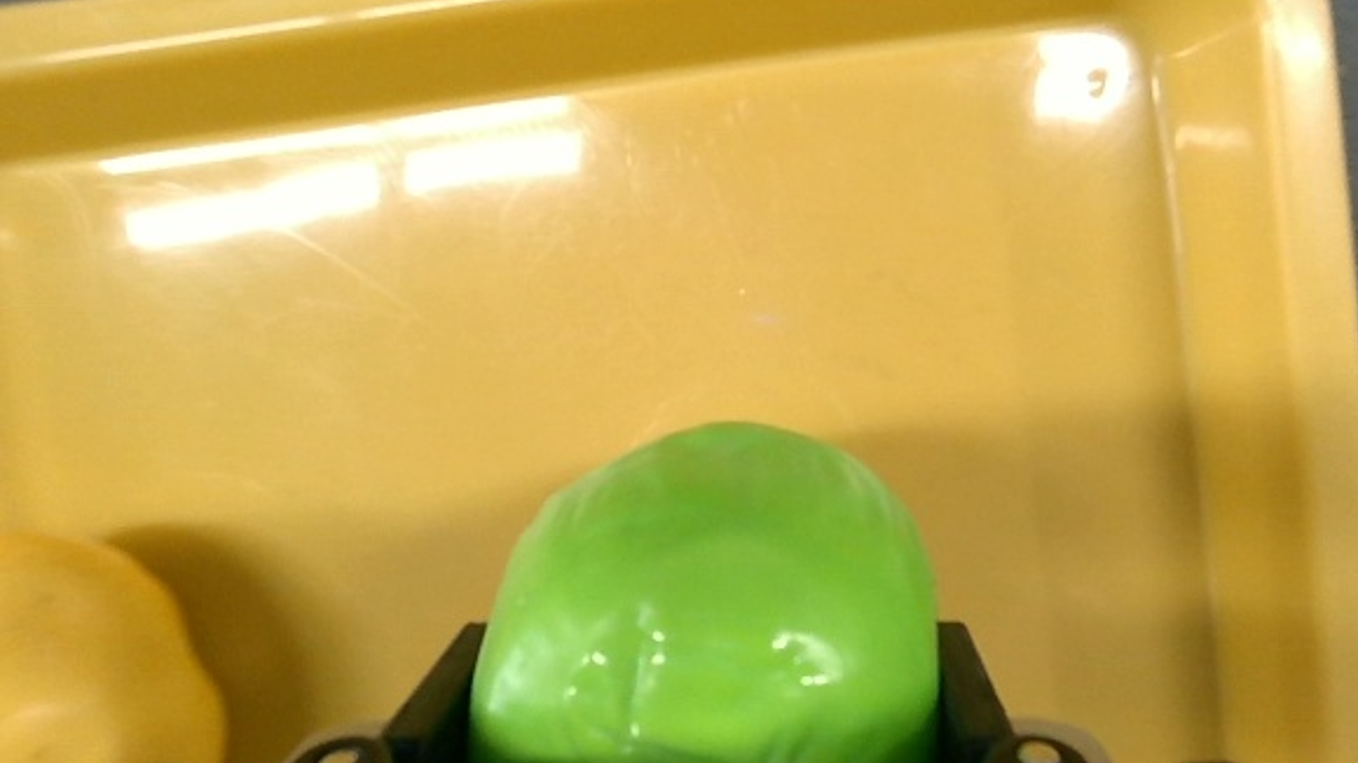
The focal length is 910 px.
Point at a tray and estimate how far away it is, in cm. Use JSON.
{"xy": [944, 174], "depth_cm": 20.8}
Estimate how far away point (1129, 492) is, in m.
0.212
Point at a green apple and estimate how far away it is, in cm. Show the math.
Location: (705, 682)
Endpoints: (478, 667), (935, 667)
Span in the image = 935 - 478 = 457 px
True span: about 6.7 cm
Distance from the camera = focal length * true span / span in the image = 910 * 6.7 / 457 = 13.3 cm
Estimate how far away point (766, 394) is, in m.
0.212
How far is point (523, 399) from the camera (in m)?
0.212
